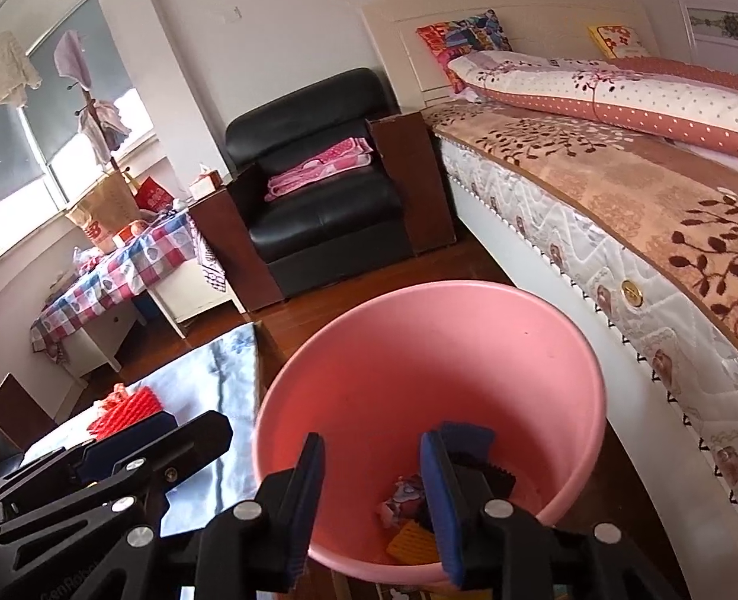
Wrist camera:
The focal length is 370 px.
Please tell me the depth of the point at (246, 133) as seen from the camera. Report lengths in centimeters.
It's about 158.5 cm away.
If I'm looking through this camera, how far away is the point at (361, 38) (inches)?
Around 59.7 in.
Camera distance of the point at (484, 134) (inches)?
32.7 in, roughly.
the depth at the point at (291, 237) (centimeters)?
It's about 129.4 cm away.
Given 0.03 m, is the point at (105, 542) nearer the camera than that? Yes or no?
no
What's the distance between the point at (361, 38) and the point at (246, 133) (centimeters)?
The distance is about 75.6 cm.
